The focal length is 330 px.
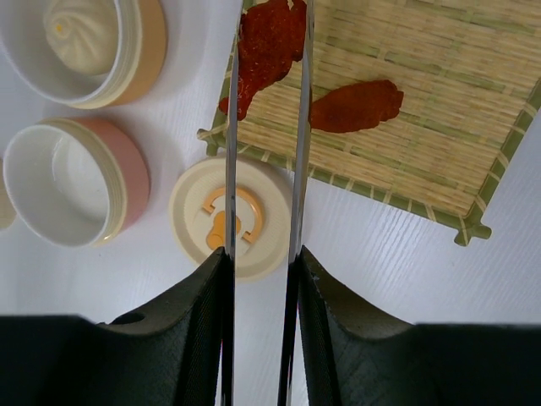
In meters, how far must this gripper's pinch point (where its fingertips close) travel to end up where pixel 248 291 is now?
0.188

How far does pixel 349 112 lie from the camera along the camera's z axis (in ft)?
0.757

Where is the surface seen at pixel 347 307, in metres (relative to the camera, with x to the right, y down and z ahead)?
(0.019, 0.025, 0.081)

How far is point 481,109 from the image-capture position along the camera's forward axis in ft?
0.725

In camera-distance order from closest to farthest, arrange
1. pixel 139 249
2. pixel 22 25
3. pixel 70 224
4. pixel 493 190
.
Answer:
1. pixel 493 190
2. pixel 22 25
3. pixel 70 224
4. pixel 139 249

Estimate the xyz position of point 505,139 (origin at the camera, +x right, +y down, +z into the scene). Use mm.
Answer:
(158, -44, 220)

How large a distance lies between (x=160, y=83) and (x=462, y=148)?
0.243 metres

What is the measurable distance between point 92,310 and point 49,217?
0.143 meters

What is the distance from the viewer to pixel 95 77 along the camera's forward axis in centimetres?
26.8

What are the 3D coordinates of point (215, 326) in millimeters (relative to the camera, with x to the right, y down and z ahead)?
(-13, 29, 79)

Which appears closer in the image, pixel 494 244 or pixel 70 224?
pixel 494 244

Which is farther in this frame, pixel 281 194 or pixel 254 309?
pixel 254 309

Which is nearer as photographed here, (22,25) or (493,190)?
(493,190)

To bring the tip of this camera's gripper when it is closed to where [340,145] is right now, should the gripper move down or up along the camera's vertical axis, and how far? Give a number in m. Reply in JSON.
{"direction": "up", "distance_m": 0.066}

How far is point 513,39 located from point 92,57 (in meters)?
0.289

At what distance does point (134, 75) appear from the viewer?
0.794 feet

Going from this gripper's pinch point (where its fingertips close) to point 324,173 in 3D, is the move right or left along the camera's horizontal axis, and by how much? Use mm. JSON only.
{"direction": "right", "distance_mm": 46}

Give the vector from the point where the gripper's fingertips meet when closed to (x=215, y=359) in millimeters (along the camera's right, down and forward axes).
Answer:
(-10, 17, -70)

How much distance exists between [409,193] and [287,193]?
9.3 centimetres

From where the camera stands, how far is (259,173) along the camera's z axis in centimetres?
26.5

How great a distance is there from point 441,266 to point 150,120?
0.278m

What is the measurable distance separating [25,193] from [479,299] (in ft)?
1.327

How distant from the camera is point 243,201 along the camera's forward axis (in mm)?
278

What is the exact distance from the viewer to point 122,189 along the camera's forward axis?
273mm

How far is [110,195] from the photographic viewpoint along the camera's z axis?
0.866 ft

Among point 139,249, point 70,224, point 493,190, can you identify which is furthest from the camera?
point 139,249

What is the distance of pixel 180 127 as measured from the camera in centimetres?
28.9
